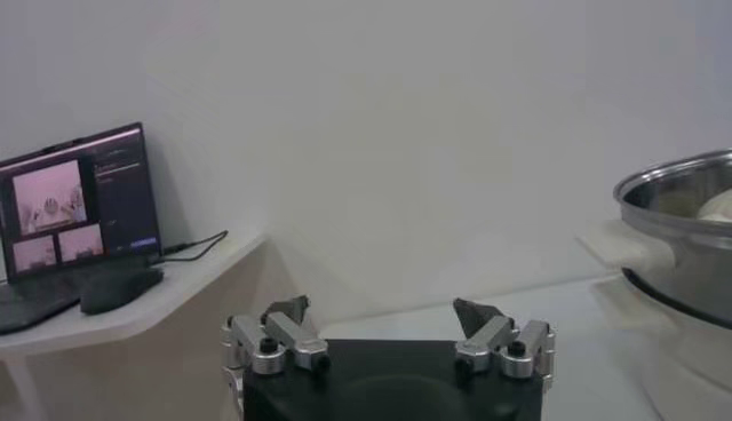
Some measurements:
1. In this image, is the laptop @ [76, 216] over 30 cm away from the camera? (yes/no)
Yes.
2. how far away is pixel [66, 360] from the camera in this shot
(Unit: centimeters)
Approximately 82.2 cm.
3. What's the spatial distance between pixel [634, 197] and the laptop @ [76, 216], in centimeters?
Close to 87.2 cm.
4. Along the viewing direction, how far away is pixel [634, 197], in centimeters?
It's roughly 37.9 cm from the lens.
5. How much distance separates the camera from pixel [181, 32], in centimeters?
Depth: 65.8 cm.
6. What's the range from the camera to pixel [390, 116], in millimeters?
640 mm, roughly.
